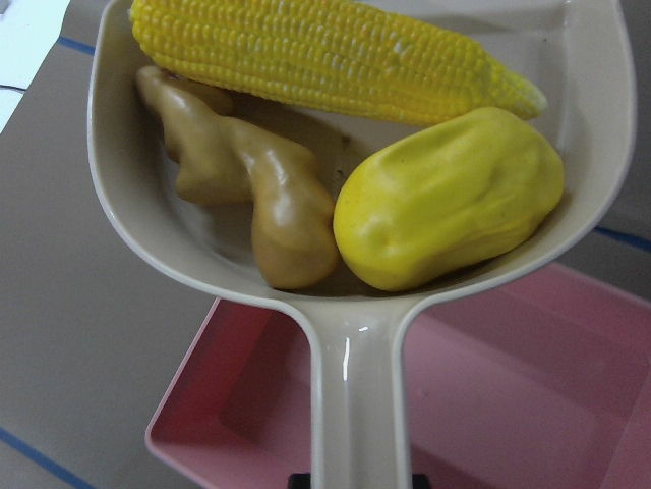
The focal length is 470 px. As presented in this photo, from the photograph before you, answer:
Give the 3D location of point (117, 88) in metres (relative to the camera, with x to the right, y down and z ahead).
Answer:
(-0.087, -0.067, 0.198)

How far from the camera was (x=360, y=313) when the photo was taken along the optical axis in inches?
5.89

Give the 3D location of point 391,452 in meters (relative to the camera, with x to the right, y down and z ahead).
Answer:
(0.018, 0.058, 0.133)

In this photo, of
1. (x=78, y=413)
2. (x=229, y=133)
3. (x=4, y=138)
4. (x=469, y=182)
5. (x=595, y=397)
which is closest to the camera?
(x=469, y=182)

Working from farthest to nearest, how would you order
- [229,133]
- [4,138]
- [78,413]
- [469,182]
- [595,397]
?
1. [4,138]
2. [78,413]
3. [595,397]
4. [229,133]
5. [469,182]

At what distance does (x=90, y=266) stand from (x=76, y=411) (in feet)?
0.45

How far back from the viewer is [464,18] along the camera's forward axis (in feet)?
0.74

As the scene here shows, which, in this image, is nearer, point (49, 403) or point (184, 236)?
point (184, 236)

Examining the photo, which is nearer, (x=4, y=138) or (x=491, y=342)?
(x=491, y=342)

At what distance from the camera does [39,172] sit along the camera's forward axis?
51.1 centimetres

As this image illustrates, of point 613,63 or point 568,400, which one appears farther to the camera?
point 568,400

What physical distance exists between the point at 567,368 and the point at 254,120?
32.0cm

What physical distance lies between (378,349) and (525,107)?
115mm

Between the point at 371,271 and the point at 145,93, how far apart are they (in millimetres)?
121

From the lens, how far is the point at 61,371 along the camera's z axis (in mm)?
456

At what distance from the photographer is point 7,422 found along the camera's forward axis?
17.82 inches

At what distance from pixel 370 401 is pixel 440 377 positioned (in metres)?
0.28

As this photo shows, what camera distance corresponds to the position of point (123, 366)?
44.7 centimetres

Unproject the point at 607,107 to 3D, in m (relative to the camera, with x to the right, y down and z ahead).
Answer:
(0.113, -0.056, 0.189)

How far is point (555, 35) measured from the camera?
21.7 centimetres

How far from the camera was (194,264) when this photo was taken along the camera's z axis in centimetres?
17.7

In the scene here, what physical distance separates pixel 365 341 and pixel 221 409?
1.025ft

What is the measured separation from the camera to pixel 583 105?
0.659 ft
